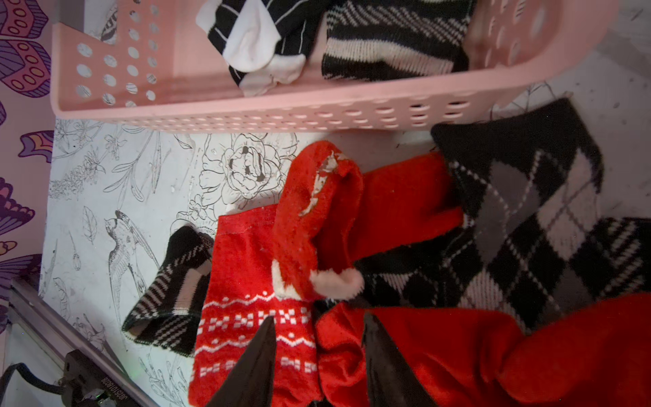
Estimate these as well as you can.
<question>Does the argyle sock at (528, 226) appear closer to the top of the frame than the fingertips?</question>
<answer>yes</answer>
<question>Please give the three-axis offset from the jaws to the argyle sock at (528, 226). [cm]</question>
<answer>10.0 right, 2.8 up and 3.1 forward</answer>
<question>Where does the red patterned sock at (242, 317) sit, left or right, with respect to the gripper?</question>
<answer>left</answer>
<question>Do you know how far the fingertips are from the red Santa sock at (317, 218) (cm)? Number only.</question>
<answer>4.4</answer>
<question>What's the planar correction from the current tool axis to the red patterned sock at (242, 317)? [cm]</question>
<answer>5.2 left and 4.7 down</answer>
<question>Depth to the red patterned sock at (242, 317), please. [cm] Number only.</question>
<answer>15.4</answer>
